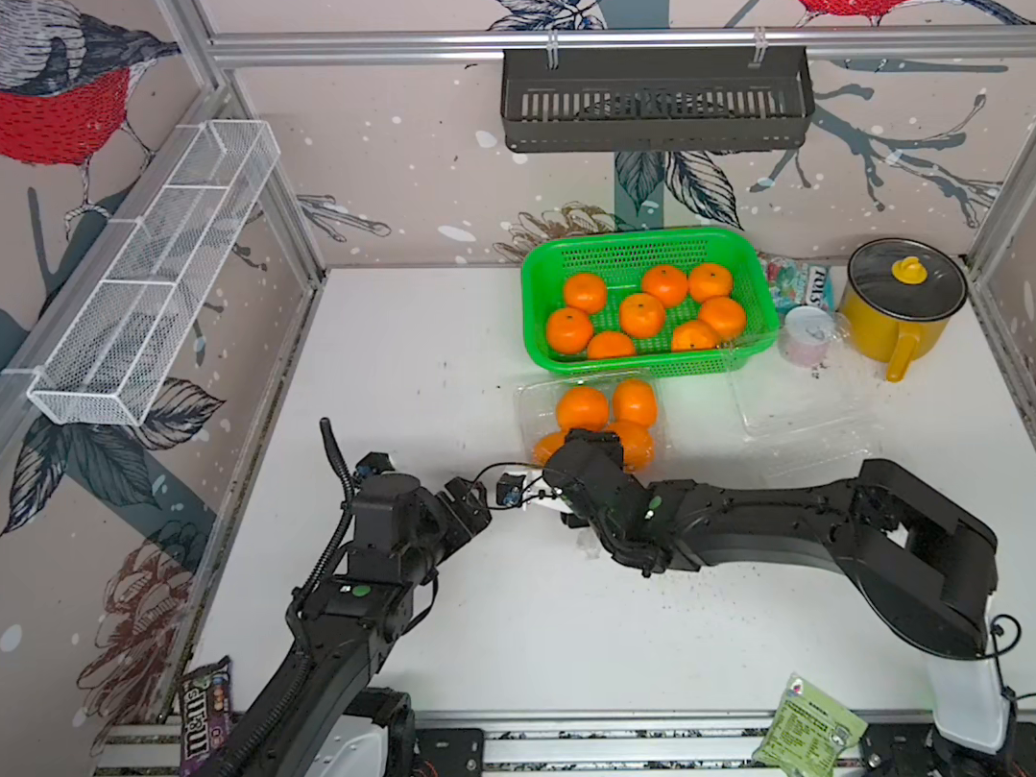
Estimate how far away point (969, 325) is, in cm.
115.7
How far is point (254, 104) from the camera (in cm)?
102.2
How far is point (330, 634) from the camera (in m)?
0.577
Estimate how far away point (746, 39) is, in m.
0.934
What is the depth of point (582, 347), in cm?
107.4
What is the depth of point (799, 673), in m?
0.809
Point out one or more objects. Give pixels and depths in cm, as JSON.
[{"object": "green snack packet", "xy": [798, 281], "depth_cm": 116.0}, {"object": "green sachet on rail", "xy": [801, 741], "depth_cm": 75.4}, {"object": "yellow pot with lid", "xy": [901, 293], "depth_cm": 102.6}, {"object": "black wire shelf basket", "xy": [562, 100], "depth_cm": 107.8}, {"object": "brown candy bag", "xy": [207, 692], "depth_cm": 78.7}]
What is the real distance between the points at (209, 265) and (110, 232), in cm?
10.0
